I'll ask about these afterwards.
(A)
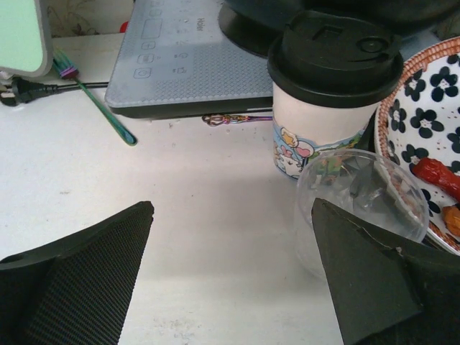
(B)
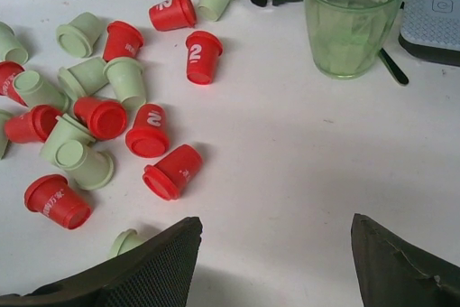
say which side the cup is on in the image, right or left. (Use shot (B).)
left

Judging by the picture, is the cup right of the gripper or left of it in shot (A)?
right

